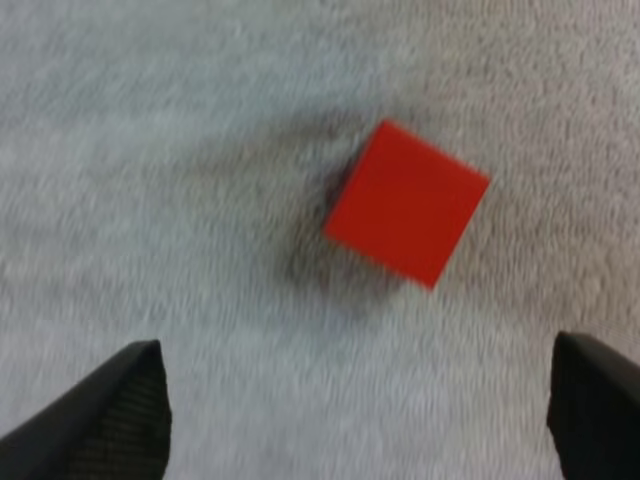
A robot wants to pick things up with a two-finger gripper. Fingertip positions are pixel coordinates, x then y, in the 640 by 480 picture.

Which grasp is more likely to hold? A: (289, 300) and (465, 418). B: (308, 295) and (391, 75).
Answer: B

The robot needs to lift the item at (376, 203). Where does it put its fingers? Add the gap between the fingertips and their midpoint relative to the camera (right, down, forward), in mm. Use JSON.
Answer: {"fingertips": [[315, 164], [466, 249]], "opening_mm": 62, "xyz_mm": [23, -15, 218]}

